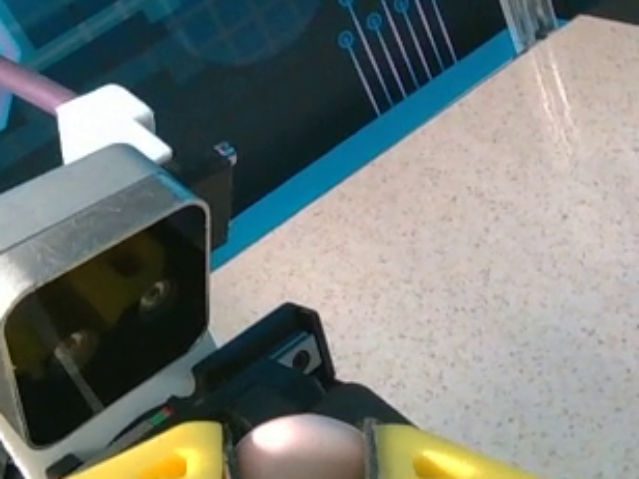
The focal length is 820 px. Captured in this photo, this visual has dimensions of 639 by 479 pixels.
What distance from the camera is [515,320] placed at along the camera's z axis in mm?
574

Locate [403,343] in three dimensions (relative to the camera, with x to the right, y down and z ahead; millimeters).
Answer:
(60, 74, 600)

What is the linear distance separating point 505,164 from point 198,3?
0.317 metres

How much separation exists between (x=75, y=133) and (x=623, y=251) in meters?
0.491

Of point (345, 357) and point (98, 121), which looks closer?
point (98, 121)

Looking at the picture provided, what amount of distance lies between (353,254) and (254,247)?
11.0 centimetres

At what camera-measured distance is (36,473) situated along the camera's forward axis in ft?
0.571

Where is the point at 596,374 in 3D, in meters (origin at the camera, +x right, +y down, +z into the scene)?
(0.170, 0.082, 0.515)

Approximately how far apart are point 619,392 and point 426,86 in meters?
0.480

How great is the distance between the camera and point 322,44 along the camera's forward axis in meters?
0.817

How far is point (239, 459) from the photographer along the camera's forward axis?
0.089 meters

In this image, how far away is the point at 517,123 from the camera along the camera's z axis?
29.73 inches

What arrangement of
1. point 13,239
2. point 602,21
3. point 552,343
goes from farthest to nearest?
point 602,21, point 552,343, point 13,239

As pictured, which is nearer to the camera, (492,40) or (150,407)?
(150,407)

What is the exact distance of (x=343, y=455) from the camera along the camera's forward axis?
0.089m

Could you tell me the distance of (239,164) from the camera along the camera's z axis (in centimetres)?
82.2

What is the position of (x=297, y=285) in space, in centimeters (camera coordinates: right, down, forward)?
(-1.9, 3.8, 69.9)

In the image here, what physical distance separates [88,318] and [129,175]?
0.085ft

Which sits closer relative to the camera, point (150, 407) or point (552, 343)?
point (150, 407)

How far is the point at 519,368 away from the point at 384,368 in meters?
0.096

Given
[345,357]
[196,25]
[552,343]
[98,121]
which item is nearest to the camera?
[98,121]

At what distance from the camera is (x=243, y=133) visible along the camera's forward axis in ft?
2.664

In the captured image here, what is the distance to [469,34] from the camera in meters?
0.904
